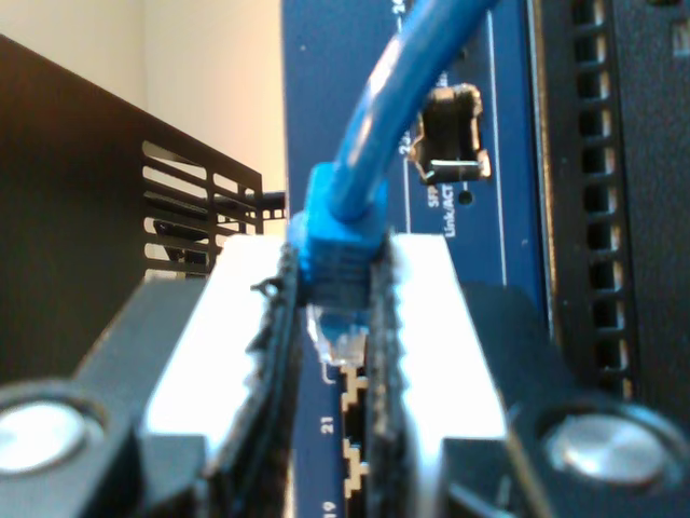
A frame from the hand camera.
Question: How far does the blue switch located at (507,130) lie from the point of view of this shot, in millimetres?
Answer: 111 mm

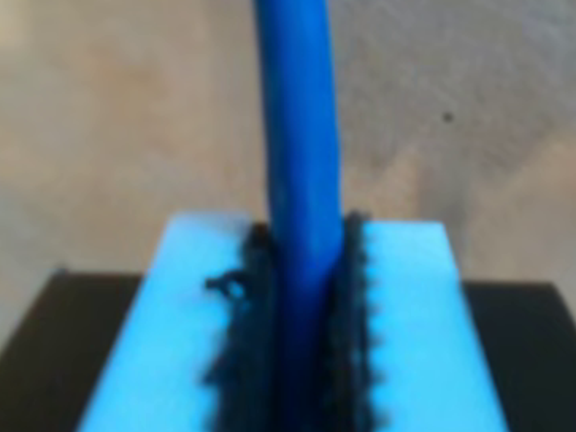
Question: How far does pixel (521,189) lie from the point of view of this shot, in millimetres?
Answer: 117 mm

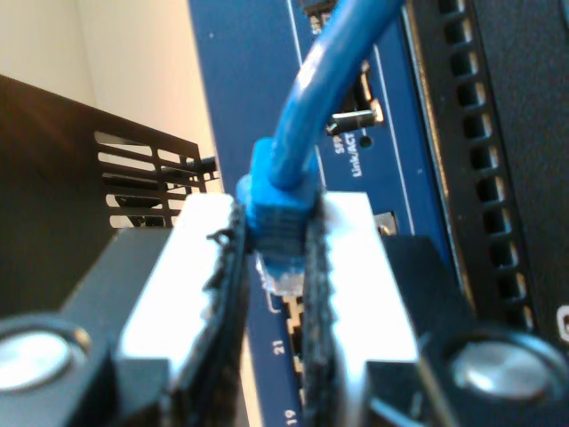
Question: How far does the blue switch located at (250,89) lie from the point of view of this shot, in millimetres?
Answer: 115 mm

